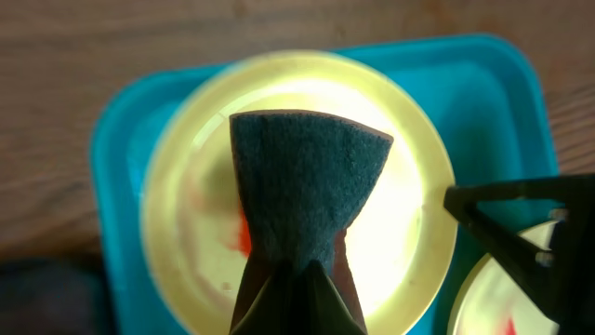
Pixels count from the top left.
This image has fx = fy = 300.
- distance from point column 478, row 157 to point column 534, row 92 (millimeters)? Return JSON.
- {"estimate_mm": 62}
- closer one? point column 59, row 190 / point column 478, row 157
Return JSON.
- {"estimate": "point column 59, row 190"}
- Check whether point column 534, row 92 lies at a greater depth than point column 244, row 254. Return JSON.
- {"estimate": true}
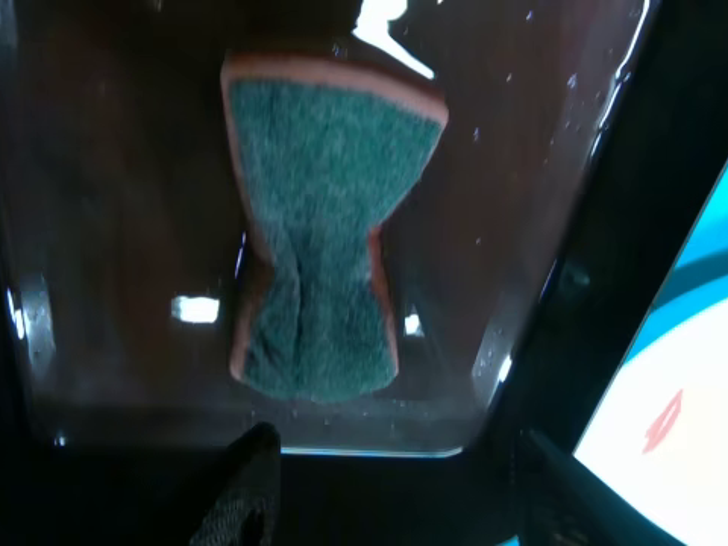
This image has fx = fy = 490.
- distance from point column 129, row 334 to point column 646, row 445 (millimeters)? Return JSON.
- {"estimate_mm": 216}
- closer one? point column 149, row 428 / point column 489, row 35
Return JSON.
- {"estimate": "point column 489, row 35"}
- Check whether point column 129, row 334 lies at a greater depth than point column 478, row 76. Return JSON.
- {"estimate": true}
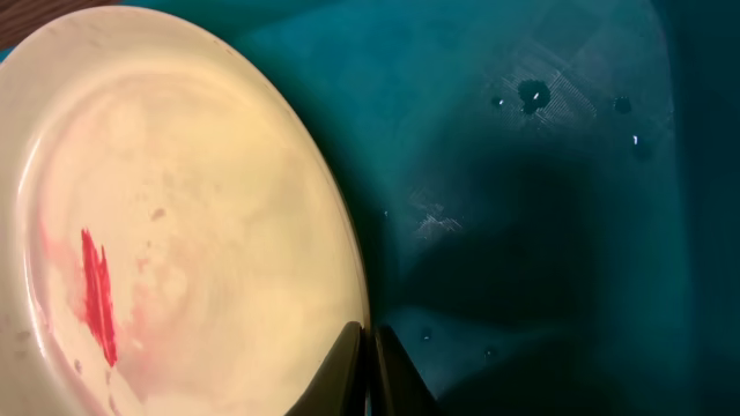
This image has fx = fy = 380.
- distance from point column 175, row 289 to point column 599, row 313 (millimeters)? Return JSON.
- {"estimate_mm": 139}
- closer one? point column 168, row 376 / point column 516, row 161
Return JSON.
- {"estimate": "point column 516, row 161"}
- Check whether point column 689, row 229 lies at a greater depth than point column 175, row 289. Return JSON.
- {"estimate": false}
